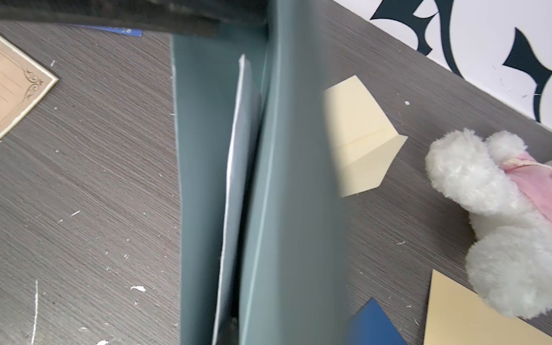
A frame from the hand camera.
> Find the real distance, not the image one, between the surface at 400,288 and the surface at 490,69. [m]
About 0.394 meters
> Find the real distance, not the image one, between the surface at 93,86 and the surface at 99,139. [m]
About 0.076 meters
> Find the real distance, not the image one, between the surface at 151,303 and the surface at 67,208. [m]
About 0.145 meters
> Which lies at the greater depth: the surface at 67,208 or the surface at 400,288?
The surface at 400,288
